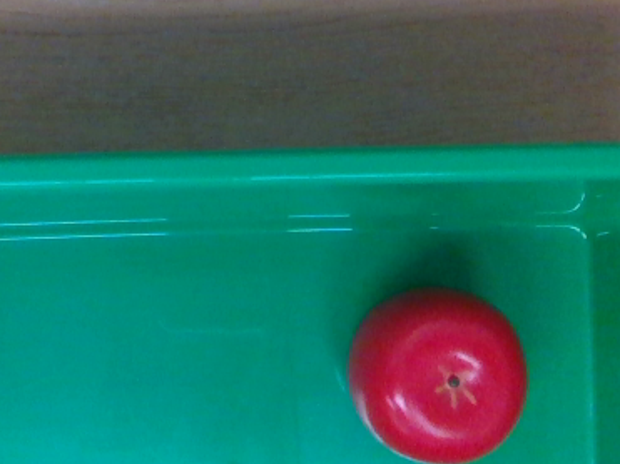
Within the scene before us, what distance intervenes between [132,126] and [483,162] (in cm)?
18.6

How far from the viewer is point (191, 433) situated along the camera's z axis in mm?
481

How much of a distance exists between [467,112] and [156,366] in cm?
19.0

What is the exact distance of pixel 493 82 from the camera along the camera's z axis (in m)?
0.491

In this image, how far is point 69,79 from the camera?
1.548 ft

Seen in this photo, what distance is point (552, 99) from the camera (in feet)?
1.622

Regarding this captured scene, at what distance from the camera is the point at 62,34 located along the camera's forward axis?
47.0cm

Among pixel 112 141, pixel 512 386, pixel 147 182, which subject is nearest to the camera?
pixel 147 182

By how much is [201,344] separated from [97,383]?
0.170ft

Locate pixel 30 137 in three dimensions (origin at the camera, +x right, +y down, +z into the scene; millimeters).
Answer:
(-131, -44, 471)

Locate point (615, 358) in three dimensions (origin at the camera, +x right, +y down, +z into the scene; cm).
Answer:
(13.8, 5.7, 48.0)

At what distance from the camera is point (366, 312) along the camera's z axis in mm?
486

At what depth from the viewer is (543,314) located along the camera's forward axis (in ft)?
1.622

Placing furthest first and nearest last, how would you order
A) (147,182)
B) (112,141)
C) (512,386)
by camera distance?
(112,141) → (512,386) → (147,182)

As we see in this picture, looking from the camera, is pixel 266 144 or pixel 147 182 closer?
pixel 147 182

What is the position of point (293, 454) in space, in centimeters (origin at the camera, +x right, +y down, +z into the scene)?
(-0.8, 10.5, 48.6)

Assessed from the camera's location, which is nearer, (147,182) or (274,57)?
(147,182)

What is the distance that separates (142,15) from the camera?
1.553 feet

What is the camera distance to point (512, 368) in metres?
0.425

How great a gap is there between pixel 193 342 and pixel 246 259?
4.7cm

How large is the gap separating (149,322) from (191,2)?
0.152m

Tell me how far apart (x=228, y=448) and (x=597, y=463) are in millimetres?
174

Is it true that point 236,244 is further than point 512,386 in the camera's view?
Yes
